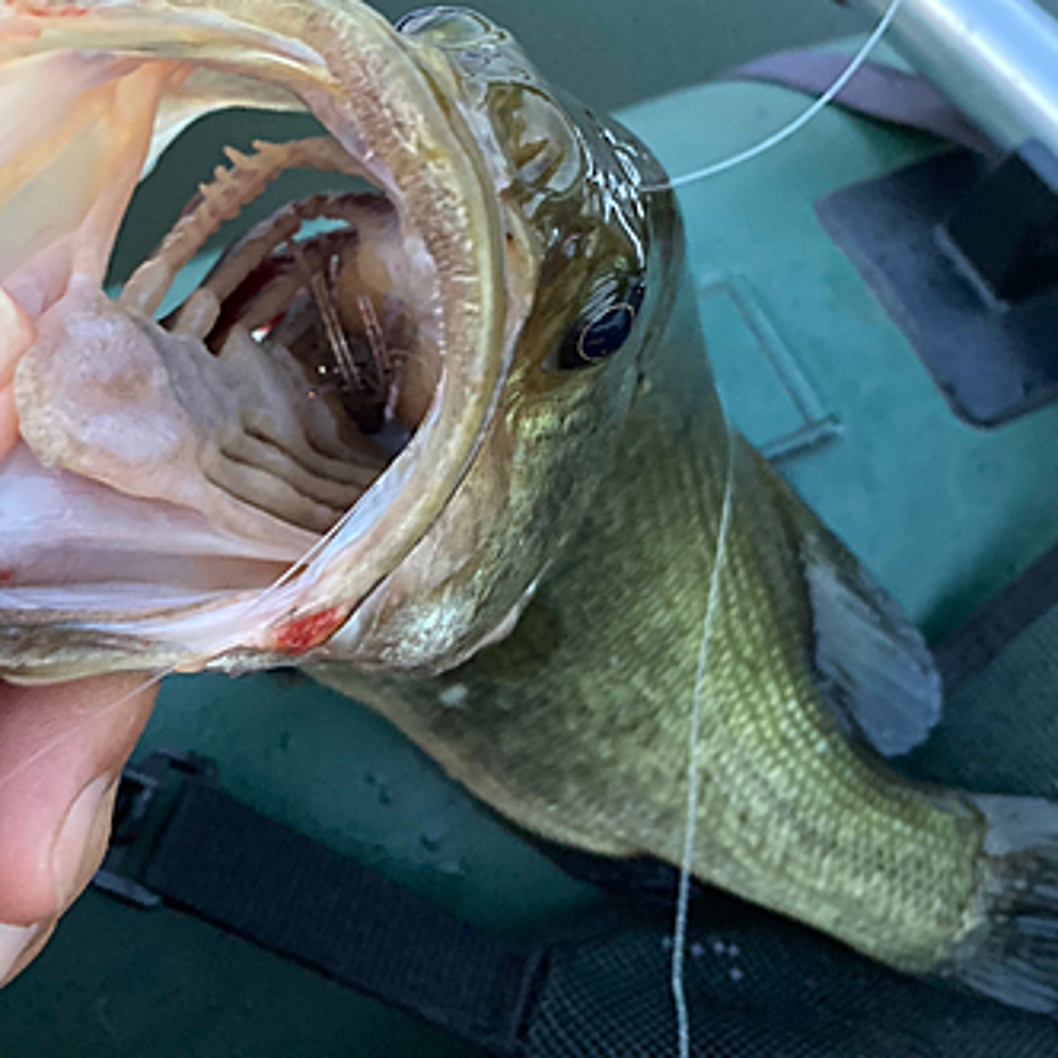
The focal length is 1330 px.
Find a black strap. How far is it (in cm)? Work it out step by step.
Location: (320, 913)
Edges: (119, 826), (524, 1011)
Size in pixels = sqrt((524 - 119)^2 + (1011 - 826)^2) = 445 px
Physical size: about 10.0 cm
Distance = focal length * physical size / size in pixels = 1330 * 10.0 / 445 = 29.9 cm
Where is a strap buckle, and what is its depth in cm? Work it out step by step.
Location: (144, 820)
Edges: (116, 897), (176, 750)
Size in pixels = sqrt((176 - 116)^2 + (897 - 750)^2) = 159 px
Physical size: about 3.6 cm
Distance = focal length * physical size / size in pixels = 1330 * 3.6 / 159 = 30.1 cm
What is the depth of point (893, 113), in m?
0.39
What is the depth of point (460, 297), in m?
0.19
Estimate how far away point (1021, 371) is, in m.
0.36
